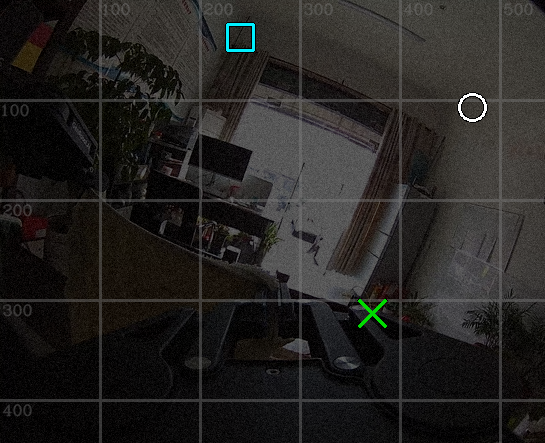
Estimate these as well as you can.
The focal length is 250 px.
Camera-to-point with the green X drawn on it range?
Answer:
0.08 m.
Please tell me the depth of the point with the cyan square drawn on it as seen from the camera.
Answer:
2.99 m.
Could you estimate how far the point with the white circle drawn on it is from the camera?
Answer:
2.46 m.
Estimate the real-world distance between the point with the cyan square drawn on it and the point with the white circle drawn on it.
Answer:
3.52 m.
